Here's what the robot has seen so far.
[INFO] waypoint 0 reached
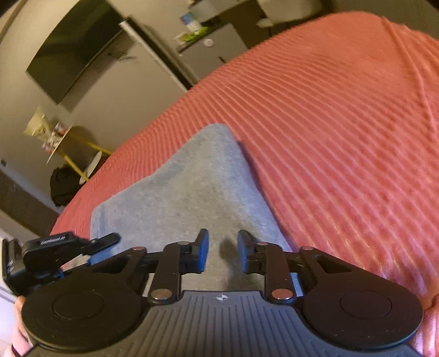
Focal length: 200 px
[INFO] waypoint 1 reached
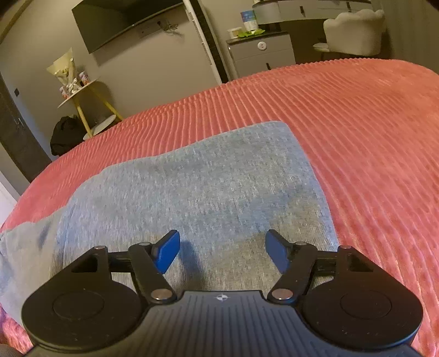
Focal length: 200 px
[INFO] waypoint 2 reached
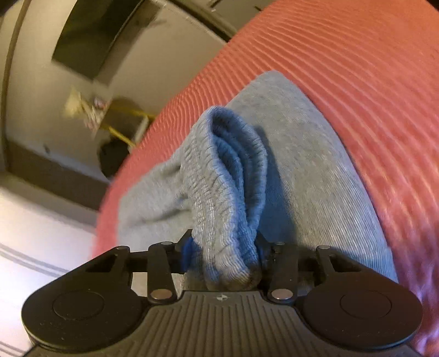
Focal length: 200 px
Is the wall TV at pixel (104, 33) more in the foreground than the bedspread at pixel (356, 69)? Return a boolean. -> False
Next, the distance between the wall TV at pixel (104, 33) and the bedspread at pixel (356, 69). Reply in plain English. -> It's about 1.954 metres.
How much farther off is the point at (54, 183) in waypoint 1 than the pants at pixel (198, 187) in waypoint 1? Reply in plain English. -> Around 0.245 metres deeper.
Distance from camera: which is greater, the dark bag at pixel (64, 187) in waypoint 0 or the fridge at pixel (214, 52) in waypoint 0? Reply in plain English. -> The dark bag lies farther out.
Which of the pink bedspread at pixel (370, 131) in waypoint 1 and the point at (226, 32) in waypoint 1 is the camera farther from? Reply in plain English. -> Looks like the point at (226, 32) in waypoint 1.
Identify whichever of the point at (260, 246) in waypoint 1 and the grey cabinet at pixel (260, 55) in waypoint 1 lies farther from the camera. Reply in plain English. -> The more distant is the grey cabinet at pixel (260, 55) in waypoint 1.
